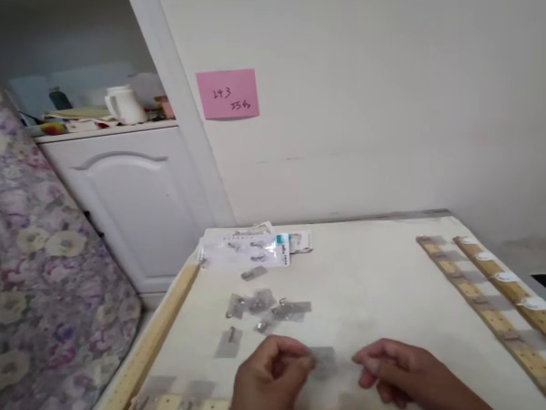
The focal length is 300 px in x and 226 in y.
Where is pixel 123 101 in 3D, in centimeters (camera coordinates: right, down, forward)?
(-40.9, -37.6, 78.1)

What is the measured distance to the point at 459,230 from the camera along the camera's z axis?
0.708m

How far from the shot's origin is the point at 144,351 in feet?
1.682

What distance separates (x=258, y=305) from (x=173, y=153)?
53.3 cm

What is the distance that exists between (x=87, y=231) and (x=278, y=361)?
0.805 metres

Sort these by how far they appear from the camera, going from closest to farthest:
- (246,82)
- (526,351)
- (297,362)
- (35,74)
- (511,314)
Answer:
1. (297,362)
2. (526,351)
3. (511,314)
4. (246,82)
5. (35,74)

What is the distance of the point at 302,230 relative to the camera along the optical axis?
2.663 feet

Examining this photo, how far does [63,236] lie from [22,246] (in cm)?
8.9

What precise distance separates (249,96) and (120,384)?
72.2 centimetres

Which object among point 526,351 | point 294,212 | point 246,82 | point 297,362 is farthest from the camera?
point 294,212

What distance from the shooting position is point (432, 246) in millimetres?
661

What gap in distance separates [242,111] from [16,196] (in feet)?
2.132

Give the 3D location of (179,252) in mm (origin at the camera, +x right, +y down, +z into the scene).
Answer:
(-308, 204, 1018)

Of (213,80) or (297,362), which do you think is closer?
(297,362)

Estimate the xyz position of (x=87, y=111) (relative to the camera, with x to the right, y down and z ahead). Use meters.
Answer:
(-0.515, -0.345, 0.800)

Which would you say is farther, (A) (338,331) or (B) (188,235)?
(B) (188,235)

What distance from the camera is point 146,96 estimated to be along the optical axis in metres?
0.876

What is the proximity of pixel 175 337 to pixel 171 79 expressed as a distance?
2.266 ft

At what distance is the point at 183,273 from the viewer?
2.278ft

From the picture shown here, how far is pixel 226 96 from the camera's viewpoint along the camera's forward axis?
67.1 centimetres

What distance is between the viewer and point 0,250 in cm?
77.5

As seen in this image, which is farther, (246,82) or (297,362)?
(246,82)

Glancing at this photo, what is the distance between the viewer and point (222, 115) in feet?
2.310
